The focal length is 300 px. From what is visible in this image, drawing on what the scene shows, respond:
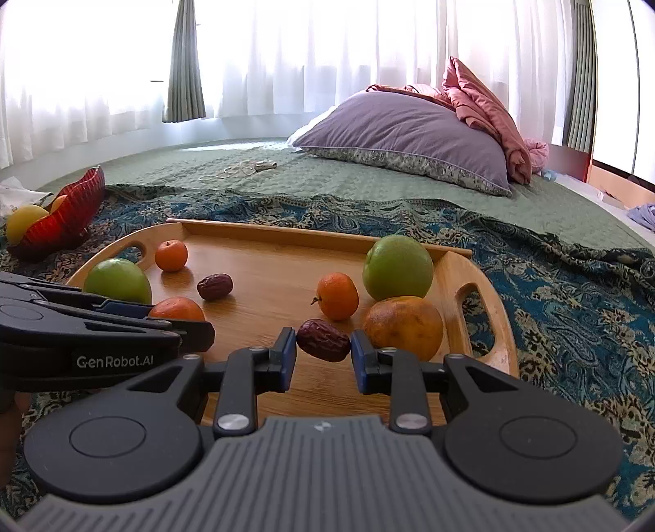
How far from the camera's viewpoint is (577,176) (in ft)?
3.942

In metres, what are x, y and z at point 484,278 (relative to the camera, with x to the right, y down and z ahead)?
(0.129, 0.013, 0.224)

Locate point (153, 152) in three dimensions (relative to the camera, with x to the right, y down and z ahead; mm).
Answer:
(-899, -574, 1347)

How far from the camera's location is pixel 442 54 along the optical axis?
3.780 feet

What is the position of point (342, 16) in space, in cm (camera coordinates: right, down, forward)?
(9.0, -124.5, 118.1)

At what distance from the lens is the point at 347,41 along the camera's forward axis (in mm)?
1248

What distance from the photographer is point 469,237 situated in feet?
1.245

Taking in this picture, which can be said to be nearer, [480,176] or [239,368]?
[239,368]

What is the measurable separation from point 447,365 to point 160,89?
1.851 metres

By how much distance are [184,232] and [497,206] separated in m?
0.600

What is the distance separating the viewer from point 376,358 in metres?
0.103

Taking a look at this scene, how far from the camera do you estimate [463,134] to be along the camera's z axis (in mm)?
732

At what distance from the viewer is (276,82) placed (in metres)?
1.412

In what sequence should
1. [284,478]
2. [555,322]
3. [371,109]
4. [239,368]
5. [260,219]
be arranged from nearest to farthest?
[284,478]
[239,368]
[555,322]
[260,219]
[371,109]

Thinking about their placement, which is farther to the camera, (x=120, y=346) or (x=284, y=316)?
(x=284, y=316)

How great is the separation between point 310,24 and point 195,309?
5.363 ft

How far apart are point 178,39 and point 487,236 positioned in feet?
5.681

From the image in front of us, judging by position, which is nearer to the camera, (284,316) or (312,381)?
(312,381)

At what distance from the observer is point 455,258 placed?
282 mm

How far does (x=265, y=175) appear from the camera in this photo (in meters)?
0.688

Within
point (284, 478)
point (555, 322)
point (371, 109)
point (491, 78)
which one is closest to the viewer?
point (284, 478)

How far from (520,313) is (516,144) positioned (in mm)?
745

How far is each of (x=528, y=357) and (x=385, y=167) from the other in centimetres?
74.3
